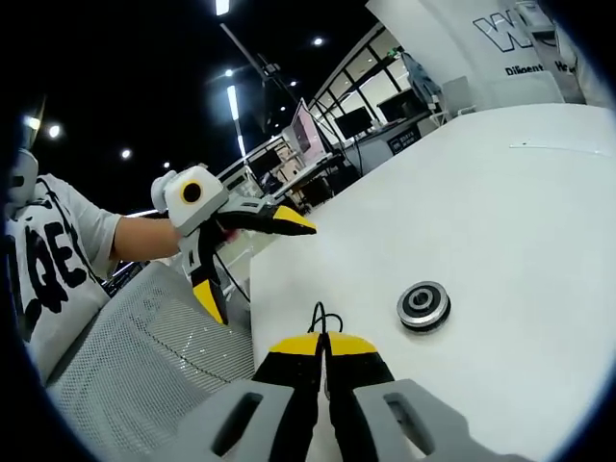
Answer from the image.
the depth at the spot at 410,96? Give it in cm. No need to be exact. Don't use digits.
Two hundred eight centimetres.
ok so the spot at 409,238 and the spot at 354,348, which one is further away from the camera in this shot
The spot at 409,238.
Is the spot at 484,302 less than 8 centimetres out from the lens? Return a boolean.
False
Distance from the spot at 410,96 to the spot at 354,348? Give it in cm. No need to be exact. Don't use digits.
Three hundred seven centimetres.
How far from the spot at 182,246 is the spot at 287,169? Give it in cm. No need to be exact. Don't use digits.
Four hundred fifty-four centimetres.
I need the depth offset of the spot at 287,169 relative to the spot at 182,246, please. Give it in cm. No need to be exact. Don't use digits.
Four hundred twenty-four centimetres.
